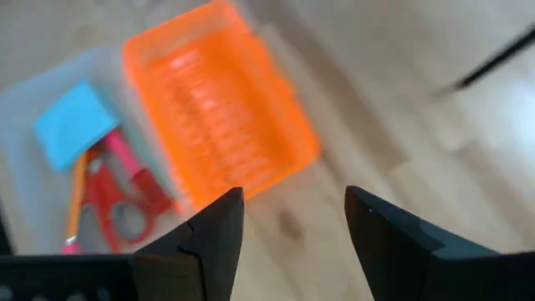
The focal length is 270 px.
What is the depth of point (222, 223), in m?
0.073
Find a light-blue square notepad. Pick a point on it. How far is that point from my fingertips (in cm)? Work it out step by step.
Where the fingertips would meet: at (298, 197), depth ≈ 10.9 cm
Light-blue square notepad: at (77, 121), depth ≈ 29.1 cm
Forward = object depth − fingertip depth = 29.1 − 10.9 = 18.2 cm
Right of the fingertips ≈ -22.2 cm
Down from the fingertips ≈ -5.1 cm
Total distance = √(forward² + right² + down²) = √(18.2² + (-22.2)² + (-5.1)²) = 29.2 cm
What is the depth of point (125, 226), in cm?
27.6
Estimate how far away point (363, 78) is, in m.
0.325
